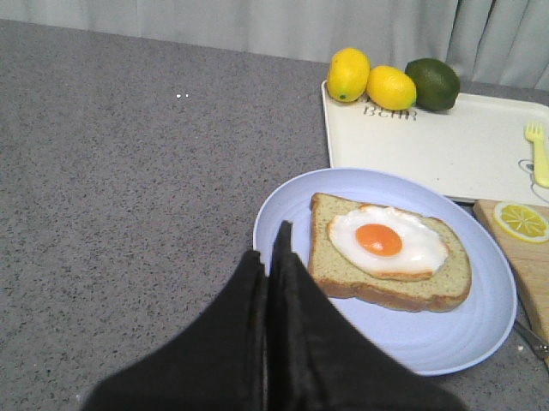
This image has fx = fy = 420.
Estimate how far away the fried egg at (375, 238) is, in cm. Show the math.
Real span ≈ 10.2 cm
Endpoints: (329, 223), (444, 262)
Span in pixels = sqrt((444 - 329)^2 + (262 - 223)^2) = 121 px
Depth = focal length * real span / span in pixels = 420 * 10.2 / 121 = 35.4 cm
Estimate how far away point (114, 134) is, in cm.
50.2
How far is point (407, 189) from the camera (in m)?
0.446
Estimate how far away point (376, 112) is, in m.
0.613
